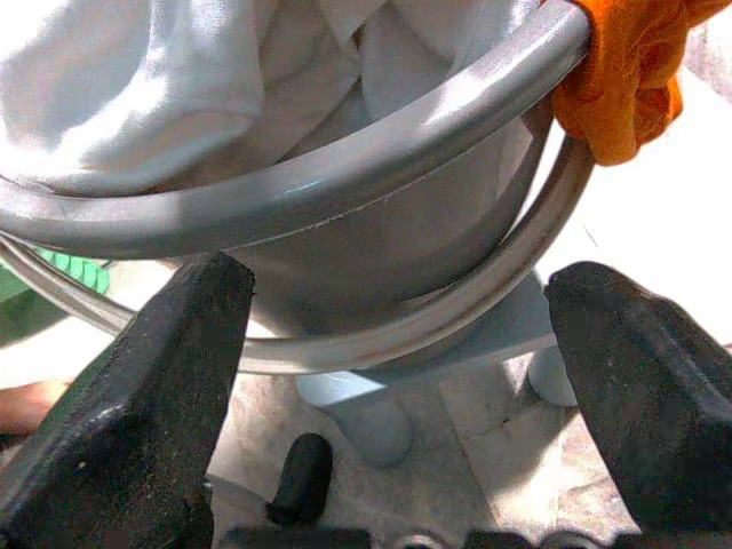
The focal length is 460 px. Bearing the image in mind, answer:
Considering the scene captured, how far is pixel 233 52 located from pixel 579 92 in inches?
3.71

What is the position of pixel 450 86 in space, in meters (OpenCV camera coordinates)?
(0.019, -0.041, 0.107)

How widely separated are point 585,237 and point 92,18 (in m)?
0.672

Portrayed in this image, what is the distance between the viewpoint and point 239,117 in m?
0.122

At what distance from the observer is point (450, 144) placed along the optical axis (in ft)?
0.344

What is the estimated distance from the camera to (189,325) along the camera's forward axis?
0.227 ft

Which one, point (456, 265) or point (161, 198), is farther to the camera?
point (456, 265)

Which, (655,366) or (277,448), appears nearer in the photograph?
(655,366)

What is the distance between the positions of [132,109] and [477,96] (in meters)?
0.090

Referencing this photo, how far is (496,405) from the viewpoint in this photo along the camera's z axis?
60.4cm

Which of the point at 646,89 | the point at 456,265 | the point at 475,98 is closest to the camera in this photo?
the point at 475,98

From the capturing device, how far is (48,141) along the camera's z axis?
131mm

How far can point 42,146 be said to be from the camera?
131mm

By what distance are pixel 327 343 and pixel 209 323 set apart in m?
0.120

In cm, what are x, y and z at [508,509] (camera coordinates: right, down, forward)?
(17.1, 30.2, 54.9)

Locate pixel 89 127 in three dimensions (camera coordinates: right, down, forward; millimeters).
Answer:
(-78, -38, 127)

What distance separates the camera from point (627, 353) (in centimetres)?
7.3

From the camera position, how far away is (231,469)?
0.652 m

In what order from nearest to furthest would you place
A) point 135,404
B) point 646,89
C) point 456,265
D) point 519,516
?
1. point 135,404
2. point 646,89
3. point 456,265
4. point 519,516

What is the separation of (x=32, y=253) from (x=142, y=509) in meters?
0.189

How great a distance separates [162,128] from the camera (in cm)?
12.1

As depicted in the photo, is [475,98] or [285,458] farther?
[285,458]

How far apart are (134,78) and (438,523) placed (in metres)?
0.596
